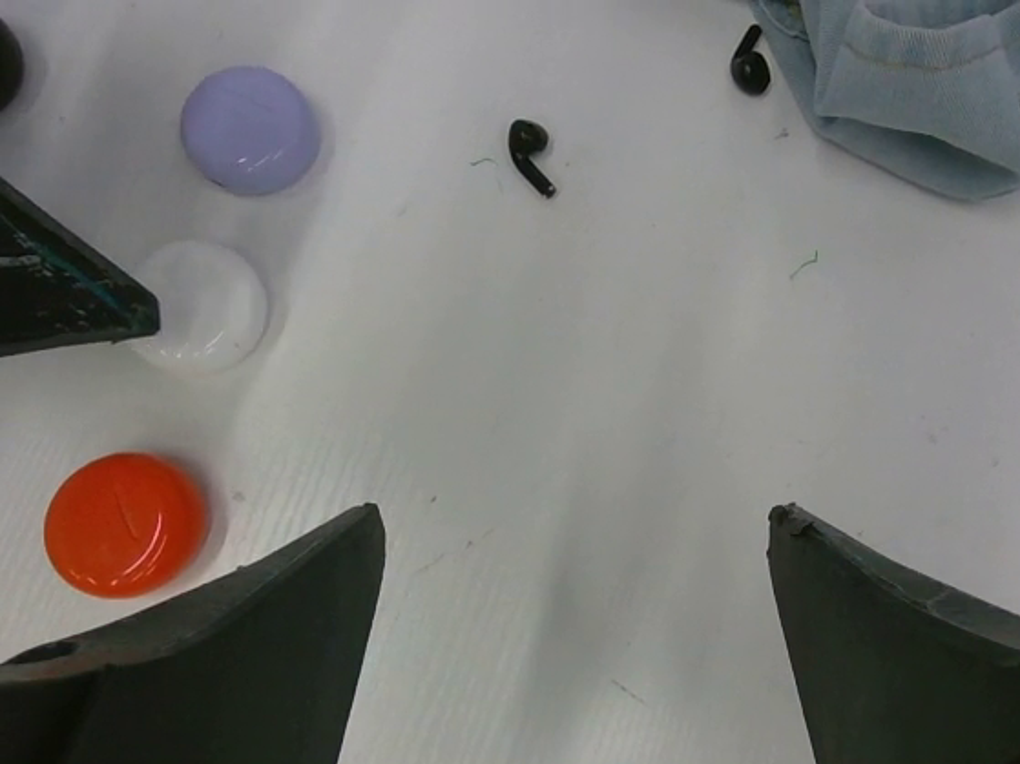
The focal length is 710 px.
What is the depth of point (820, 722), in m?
0.12
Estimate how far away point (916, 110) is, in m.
0.24
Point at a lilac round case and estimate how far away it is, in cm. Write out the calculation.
Location: (249, 123)
Endpoints: (201, 82), (298, 179)
Apparent size = √((298 - 201)² + (179 - 82)²) = 137 px
Physical size ≈ 4.9 cm
Depth = focal length × physical size / apparent size = 710 × 4.9 / 137 = 25.4 cm
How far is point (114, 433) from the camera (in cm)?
25.5
